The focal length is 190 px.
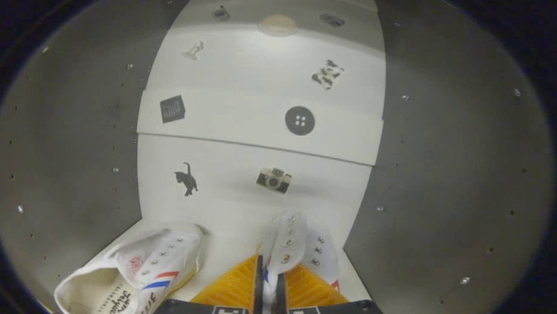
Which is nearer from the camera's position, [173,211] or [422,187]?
[422,187]

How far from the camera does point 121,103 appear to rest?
0.171 m

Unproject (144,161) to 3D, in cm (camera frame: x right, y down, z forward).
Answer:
(-19.4, 0.2, 23.0)

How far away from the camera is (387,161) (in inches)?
8.57

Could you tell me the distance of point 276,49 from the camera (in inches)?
8.72

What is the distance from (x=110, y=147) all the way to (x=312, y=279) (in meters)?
0.262

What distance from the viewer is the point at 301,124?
0.775 feet

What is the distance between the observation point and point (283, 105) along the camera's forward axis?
0.232 m

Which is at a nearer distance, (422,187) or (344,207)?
(422,187)

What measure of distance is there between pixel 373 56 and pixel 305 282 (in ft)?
1.079

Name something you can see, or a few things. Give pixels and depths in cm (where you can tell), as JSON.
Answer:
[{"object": "white back panel", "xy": [263, 153], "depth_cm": 23.9}, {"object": "shoe cabinet", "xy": [78, 141]}, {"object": "white shoe", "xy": [298, 242]}, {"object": "cabinet floor", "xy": [230, 242], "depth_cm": 24.2}]

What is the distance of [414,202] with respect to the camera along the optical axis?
0.503 ft

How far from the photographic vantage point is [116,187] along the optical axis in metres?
0.183

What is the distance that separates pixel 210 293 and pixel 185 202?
0.633 feet

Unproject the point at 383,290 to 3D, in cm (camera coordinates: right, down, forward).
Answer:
(12.4, 16.5, 13.7)

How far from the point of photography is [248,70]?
224mm

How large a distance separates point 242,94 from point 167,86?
0.362 ft

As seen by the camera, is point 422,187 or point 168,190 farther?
point 168,190
